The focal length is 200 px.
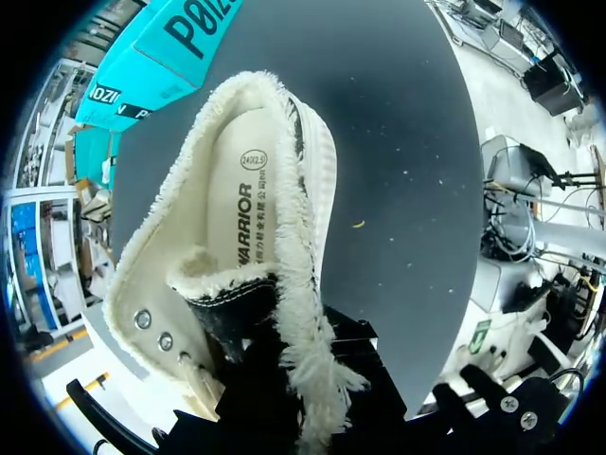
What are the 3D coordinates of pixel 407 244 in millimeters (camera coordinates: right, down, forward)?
(103, 12, 192)

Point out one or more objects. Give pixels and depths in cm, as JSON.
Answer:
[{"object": "insole", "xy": [248, 203], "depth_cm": 9.9}]

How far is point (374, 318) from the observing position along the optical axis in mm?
205

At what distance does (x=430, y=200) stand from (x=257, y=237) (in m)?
0.179

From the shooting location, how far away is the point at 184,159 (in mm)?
83

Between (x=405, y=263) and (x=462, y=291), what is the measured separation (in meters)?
0.092

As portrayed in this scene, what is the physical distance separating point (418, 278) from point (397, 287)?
0.026 metres

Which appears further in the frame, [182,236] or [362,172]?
[362,172]

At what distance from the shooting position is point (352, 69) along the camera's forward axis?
180mm

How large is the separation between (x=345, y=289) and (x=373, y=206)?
0.093m

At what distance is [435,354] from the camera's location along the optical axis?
0.194 meters

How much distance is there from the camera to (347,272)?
20.6 centimetres

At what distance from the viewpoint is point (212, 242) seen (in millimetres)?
102

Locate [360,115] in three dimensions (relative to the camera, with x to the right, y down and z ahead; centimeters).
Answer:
(5.6, -12.8, 18.7)

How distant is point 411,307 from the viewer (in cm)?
19.6

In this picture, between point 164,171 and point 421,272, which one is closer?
point 421,272

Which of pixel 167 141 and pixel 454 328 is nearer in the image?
pixel 454 328

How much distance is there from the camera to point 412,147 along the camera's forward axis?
18.0 centimetres
